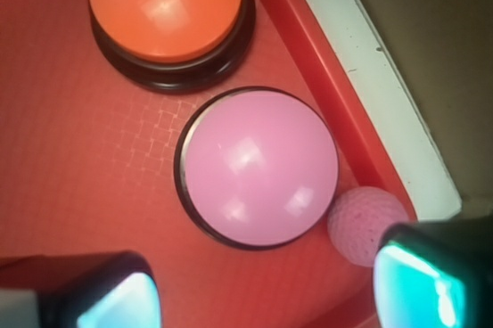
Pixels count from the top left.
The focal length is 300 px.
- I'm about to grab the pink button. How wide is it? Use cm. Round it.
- 7 cm
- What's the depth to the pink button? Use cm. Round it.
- 13 cm
